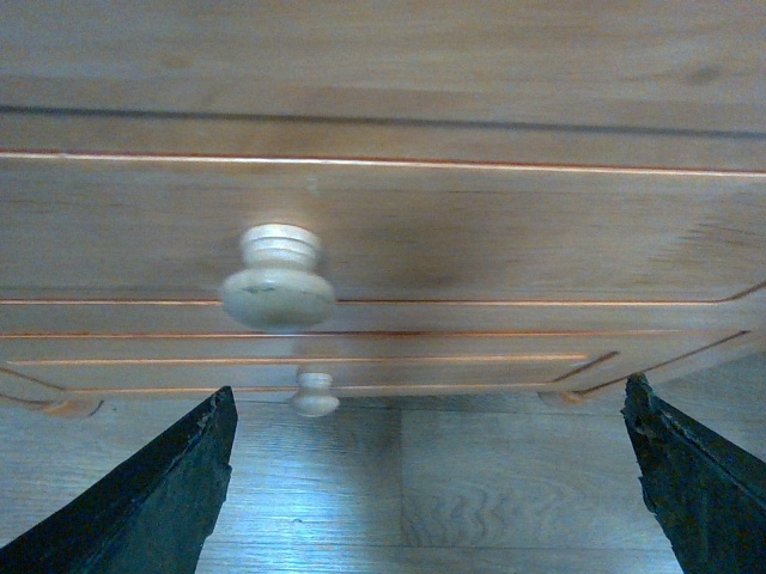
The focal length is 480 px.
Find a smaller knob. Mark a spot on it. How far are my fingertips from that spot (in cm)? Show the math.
Where the fingertips would meet: at (421, 399), depth ~ 10.0 cm
Smaller knob: at (312, 401), depth ~ 23.6 cm
Ahead = object depth - fingertip depth = 23.6 - 10.0 = 13.6 cm
Right of the fingertips ~ -4.3 cm
Down from the fingertips ~ 3.1 cm
Distance = sqrt(ahead**2 + right**2 + down**2) = sqrt(13.6**2 + (-4.3)**2 + 3.1**2) = 14.6 cm
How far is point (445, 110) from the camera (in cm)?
7.3
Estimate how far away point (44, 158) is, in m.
0.078
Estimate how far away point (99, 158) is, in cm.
7.9
